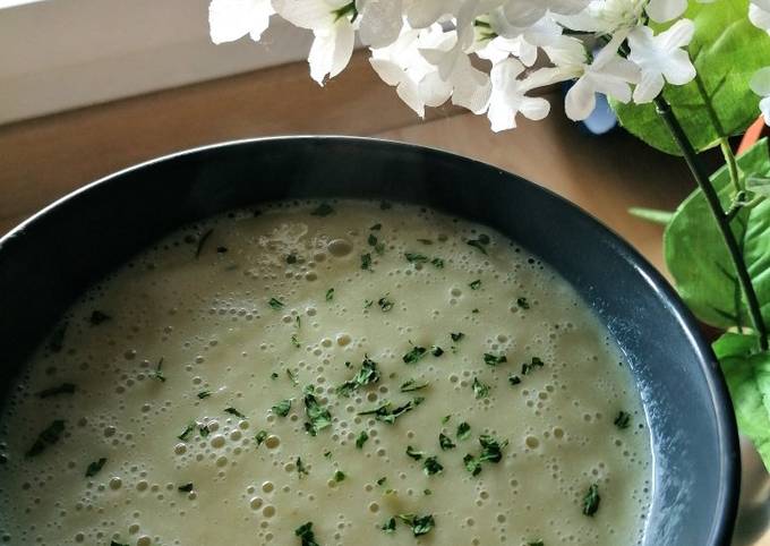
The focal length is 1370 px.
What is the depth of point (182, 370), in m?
0.357
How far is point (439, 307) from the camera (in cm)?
37.1
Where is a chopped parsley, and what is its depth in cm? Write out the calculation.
Pixel: (392, 412)
Edge pixels: (358, 414), (424, 400)
Span in the image = √((424 - 358)² + (414 - 400)²) = 67 px
True span ≈ 1.7 cm
Distance from the camera = focal length · true span / span in the image = 1370 · 1.7 / 67 = 34.8 cm
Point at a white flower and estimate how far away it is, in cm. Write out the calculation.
Pixel: (601, 80)
Edge pixels: (567, 117), (624, 59)
Span in the image = √((624 - 567)² + (117 - 59)²) = 81 px
True span ≈ 1.7 cm
Distance from the camera = focal length · true span / span in the image = 1370 · 1.7 / 81 = 28.8 cm
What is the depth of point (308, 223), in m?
0.390
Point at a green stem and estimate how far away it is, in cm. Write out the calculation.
Pixel: (718, 215)
Edge pixels: (661, 95), (766, 349)
Span in the image = √((766 - 661)² + (349 - 95)²) = 275 px
True span ≈ 6.6 cm
Distance from the camera = focal length · true span / span in the image = 1370 · 6.6 / 275 = 32.9 cm
